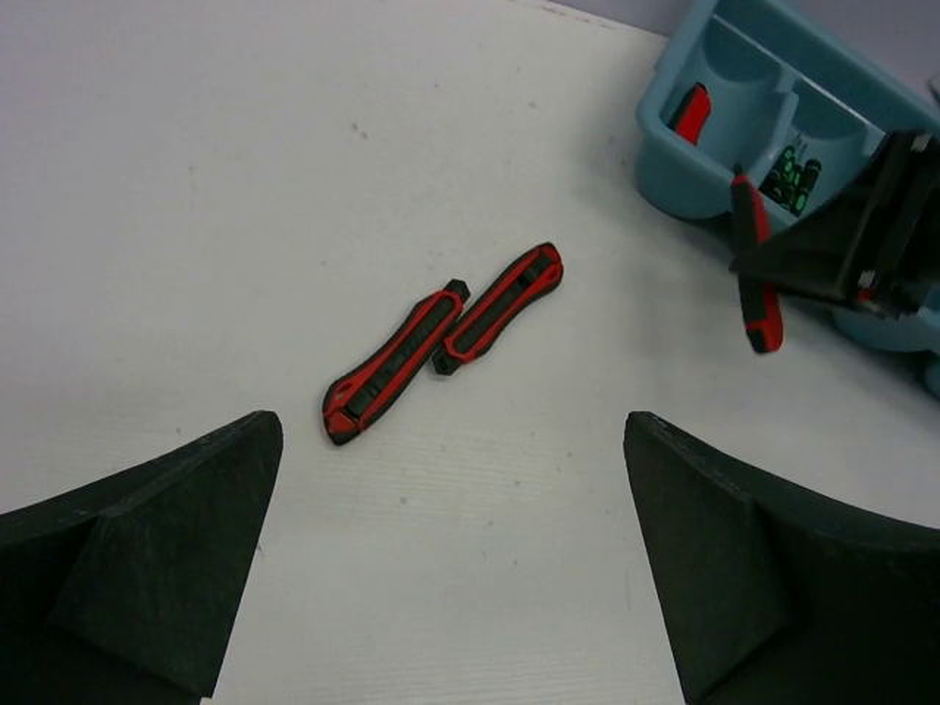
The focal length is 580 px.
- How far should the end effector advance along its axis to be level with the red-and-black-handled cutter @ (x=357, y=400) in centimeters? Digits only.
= 14.3
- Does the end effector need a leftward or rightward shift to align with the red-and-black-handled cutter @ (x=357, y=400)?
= left
